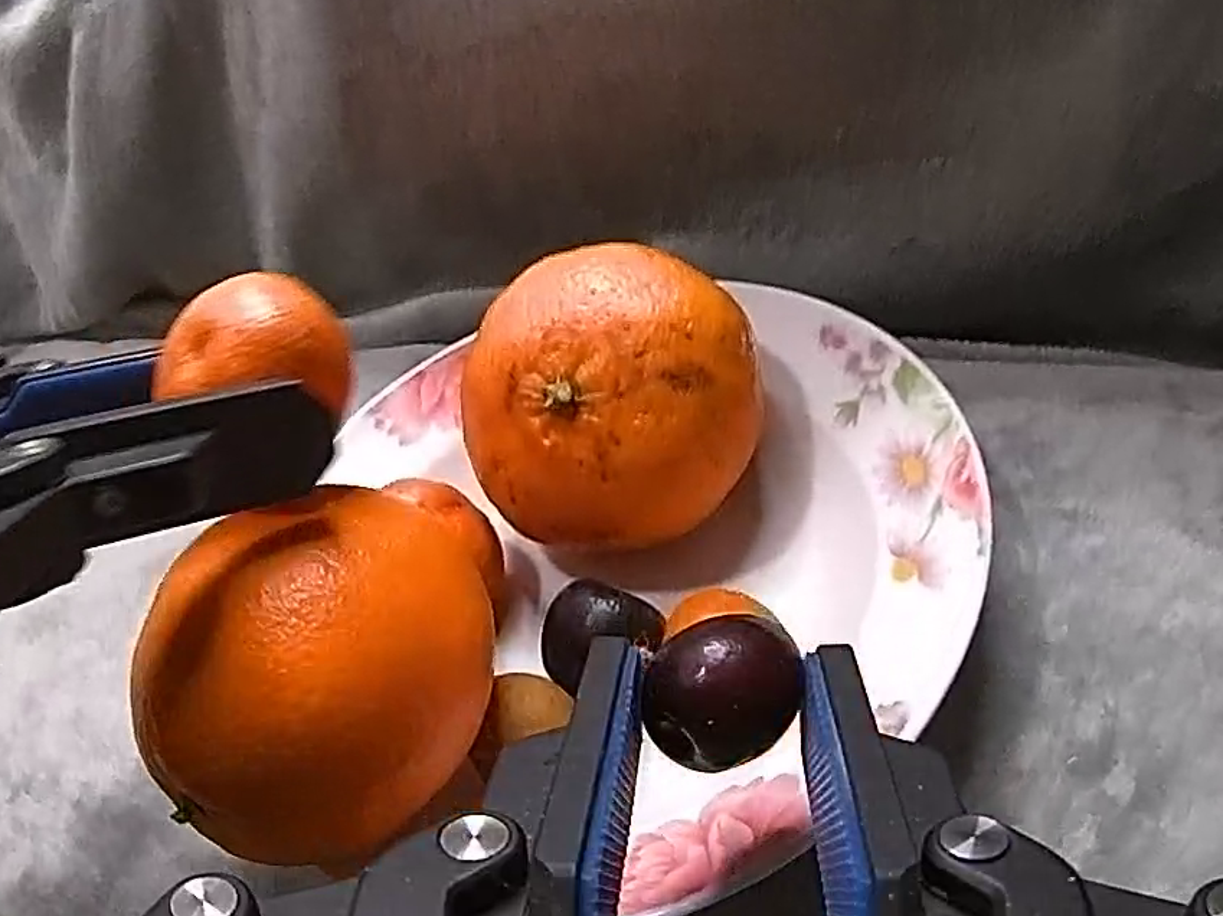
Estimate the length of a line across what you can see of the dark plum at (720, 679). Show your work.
Physical span ≈ 2.1 cm
Endpoints: (717, 613), (726, 769)
Span in the image = sqrt((726 - 717)^2 + (769 - 613)^2) = 156 px
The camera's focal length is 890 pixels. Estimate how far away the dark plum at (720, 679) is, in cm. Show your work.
Distance = focal length * physical span / span in the image = 890 * 2.1 / 156 = 12.0 cm
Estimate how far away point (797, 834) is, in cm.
13.2
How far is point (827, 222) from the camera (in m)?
0.248
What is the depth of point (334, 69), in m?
0.242
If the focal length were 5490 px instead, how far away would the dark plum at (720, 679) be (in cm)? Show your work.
Distance = focal length * physical span / span in the image = 5490 * 2.1 / 156 = 73.9 cm
